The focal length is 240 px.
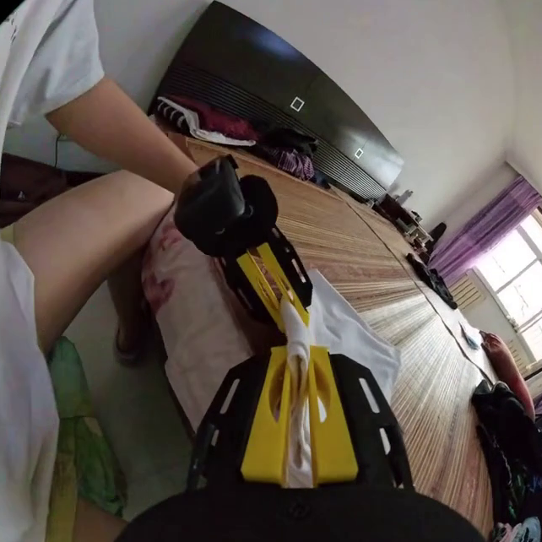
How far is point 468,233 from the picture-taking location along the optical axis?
4.910m

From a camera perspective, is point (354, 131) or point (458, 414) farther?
point (354, 131)

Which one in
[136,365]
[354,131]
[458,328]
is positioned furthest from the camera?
[354,131]

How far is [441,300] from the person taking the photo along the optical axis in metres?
1.906

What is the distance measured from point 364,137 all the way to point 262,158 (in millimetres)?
1670

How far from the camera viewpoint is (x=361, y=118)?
2.349 meters

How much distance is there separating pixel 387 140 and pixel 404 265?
199.8cm

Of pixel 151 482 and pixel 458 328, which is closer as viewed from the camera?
pixel 151 482

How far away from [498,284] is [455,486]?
22.174ft

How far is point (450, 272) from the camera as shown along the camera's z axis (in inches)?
204.84

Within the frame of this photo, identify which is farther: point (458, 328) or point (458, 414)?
point (458, 328)

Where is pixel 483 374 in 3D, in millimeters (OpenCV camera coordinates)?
(1541, 678, 1169)

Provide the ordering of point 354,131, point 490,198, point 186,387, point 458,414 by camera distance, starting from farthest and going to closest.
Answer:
point 490,198
point 354,131
point 458,414
point 186,387

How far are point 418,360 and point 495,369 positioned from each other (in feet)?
5.441

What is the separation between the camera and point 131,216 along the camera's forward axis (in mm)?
598

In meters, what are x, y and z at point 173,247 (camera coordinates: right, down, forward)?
(-0.274, -0.072, 0.656)

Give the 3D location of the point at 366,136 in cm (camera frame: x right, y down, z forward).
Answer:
(108.3, -168.4, 256.4)

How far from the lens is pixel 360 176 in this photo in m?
3.017

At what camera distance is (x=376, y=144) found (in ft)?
8.910

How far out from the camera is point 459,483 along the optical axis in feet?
1.335

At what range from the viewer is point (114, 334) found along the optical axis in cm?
115.1

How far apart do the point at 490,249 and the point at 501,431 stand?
20.233ft

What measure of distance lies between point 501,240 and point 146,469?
7603mm
